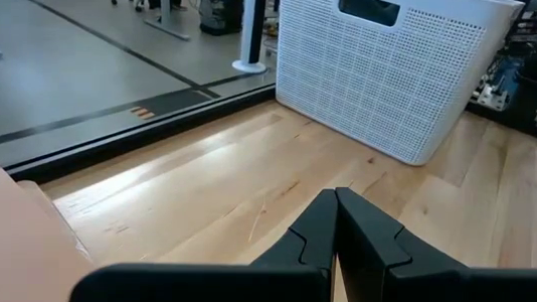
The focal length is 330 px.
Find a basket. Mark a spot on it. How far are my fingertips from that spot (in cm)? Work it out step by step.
Where the fingertips would meet: at (333, 203), depth ≈ 11.0 cm
Basket: at (379, 79), depth ≈ 43.1 cm
Ahead = object depth − fingertip depth = 43.1 − 11.0 = 32.1 cm
Right of the fingertips ≈ 9.1 cm
Down from the fingertips ≈ -10.7 cm
Straight-line distance = √(ahead² + right² + down²) = √(32.1² + 9.1² + (-10.7)²) = 35.0 cm
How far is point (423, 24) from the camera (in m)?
0.371
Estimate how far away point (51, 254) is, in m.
0.248
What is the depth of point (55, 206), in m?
0.295
